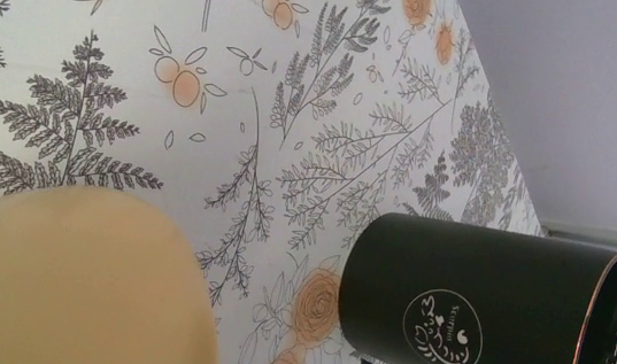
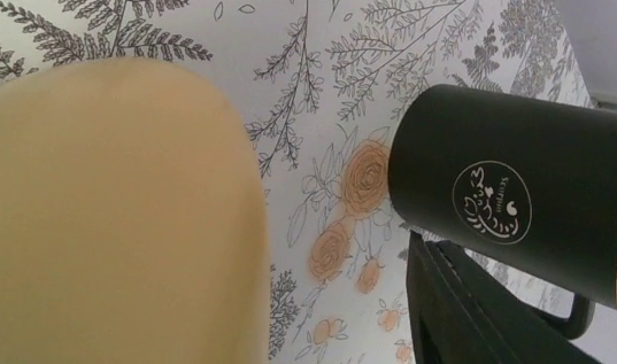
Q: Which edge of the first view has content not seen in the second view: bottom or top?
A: Top.
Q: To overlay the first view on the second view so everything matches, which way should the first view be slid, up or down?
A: Up.
